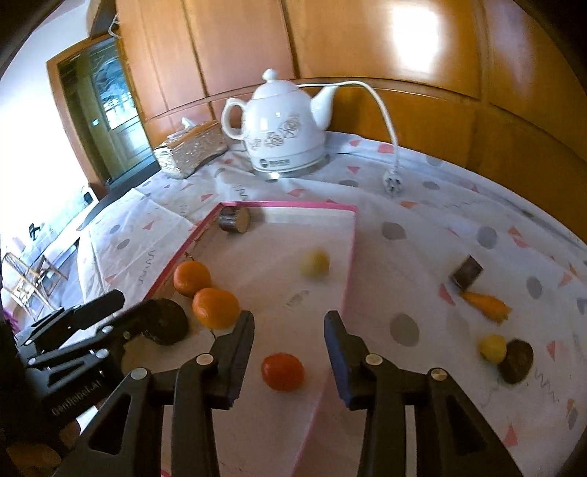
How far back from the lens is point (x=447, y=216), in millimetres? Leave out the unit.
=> 237
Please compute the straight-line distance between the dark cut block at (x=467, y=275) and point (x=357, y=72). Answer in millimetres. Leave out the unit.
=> 393
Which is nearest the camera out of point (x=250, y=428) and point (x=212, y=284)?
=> point (x=250, y=428)
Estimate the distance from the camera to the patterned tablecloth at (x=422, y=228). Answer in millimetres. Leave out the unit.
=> 231
